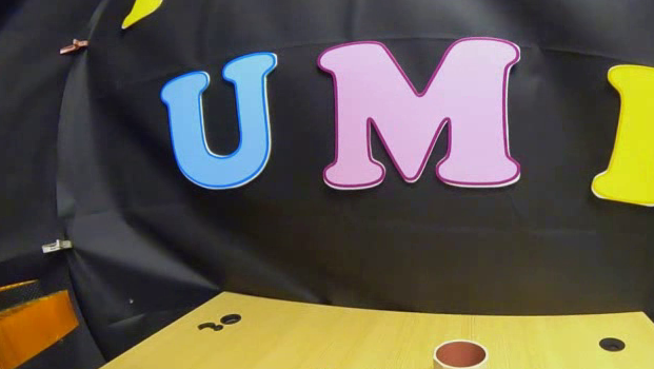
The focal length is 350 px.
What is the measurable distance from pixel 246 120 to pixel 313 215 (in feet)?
0.849

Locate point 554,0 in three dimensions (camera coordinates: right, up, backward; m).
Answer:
(0.364, 0.413, -0.432)

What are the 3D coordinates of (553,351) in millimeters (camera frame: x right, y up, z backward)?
(391, -339, -433)

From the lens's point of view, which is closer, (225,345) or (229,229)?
(225,345)

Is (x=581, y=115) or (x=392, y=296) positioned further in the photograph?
(x=392, y=296)

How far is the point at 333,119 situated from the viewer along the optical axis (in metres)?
0.617

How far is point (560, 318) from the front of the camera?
0.541m

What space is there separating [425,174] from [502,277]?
29.2 cm

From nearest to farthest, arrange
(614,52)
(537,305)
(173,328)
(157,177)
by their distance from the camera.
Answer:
(614,52) → (537,305) → (173,328) → (157,177)

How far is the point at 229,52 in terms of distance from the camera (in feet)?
2.152

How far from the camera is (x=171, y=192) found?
80.2cm

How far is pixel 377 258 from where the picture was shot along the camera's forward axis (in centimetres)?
68.4

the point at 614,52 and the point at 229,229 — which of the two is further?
the point at 229,229

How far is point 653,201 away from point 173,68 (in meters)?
1.088

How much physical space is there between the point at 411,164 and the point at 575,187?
1.021ft

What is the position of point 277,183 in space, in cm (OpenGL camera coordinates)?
(-10.2, 0.3, -69.1)

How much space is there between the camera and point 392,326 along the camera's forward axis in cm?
65.1

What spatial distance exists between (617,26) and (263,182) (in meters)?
0.780

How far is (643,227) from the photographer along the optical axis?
43.5cm

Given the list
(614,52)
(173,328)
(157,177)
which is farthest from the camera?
(157,177)

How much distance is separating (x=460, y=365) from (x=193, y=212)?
70.2 cm

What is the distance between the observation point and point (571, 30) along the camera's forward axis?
0.433 meters

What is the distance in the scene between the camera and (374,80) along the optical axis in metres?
0.579
